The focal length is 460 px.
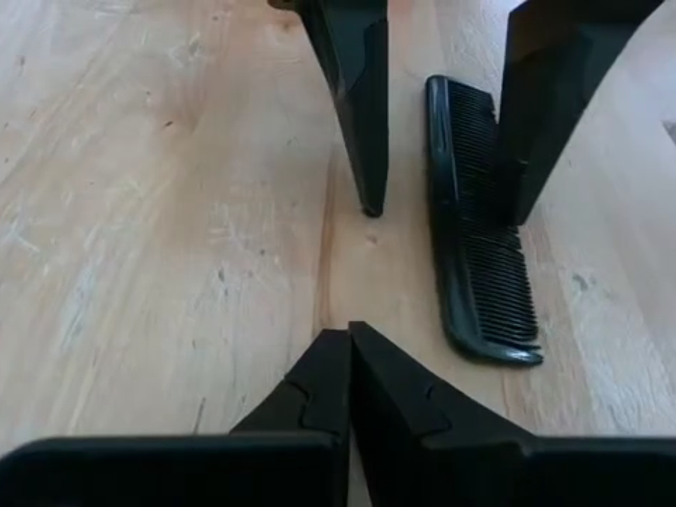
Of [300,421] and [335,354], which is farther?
[335,354]

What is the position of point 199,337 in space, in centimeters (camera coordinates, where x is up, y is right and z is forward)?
(-2.1, -3.4, 11.0)

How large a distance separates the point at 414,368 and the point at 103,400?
6.8 cm

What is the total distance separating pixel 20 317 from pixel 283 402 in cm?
7.7

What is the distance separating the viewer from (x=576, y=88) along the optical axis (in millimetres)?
120

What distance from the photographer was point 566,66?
119 millimetres

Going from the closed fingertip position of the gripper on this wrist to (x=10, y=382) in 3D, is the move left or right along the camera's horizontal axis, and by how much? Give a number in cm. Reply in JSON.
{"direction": "left", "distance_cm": 7.4}

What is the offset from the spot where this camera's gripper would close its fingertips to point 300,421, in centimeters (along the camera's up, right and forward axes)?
(-0.2, -0.6, -4.9)

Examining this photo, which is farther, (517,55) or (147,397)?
(517,55)

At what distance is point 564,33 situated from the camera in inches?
4.74

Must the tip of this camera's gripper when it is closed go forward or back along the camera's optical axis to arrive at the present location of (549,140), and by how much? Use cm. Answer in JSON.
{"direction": "forward", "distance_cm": 2.6}

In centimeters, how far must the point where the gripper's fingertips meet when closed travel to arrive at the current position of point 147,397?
4.7

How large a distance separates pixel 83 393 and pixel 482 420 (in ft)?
0.273

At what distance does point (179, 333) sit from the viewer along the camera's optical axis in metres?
0.109

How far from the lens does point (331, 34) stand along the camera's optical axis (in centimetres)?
11.3

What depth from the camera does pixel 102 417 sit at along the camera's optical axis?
9.4 centimetres

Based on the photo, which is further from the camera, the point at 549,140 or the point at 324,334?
the point at 549,140

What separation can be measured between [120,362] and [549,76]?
5.06 inches

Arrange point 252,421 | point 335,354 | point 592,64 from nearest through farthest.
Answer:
1. point 252,421
2. point 335,354
3. point 592,64

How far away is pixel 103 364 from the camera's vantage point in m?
0.101

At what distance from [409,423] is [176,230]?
89mm

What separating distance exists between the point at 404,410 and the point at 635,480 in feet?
0.104

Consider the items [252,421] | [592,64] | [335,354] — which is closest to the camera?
[252,421]

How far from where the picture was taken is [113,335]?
0.105m

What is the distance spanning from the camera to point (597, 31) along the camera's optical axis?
0.120m

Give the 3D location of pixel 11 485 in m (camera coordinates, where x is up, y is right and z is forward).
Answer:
(-0.019, -0.027, 0.034)

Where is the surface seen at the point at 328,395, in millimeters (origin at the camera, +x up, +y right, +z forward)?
(-22, -2, 70)
